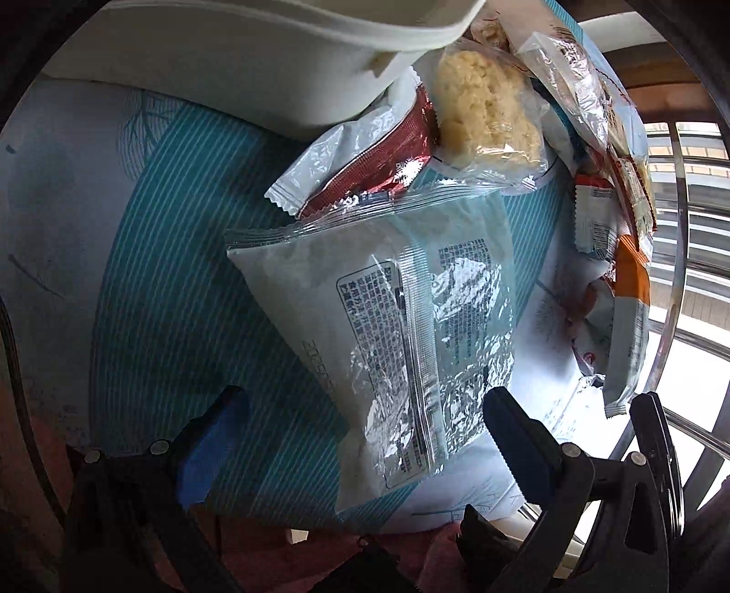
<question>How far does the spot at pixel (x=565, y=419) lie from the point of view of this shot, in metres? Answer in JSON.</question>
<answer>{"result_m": 0.229}</answer>
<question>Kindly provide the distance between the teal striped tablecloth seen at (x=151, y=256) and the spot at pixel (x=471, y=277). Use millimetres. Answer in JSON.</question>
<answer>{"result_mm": 141}</answer>
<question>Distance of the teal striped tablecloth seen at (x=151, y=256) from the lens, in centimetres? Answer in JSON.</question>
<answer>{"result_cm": 9.7}</answer>
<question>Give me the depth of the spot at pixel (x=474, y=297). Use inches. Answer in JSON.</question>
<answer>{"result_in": 4.6}</answer>
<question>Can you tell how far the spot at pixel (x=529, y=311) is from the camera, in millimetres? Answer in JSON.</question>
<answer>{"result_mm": 167}</answer>
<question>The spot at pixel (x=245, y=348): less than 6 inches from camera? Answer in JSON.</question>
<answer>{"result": true}</answer>
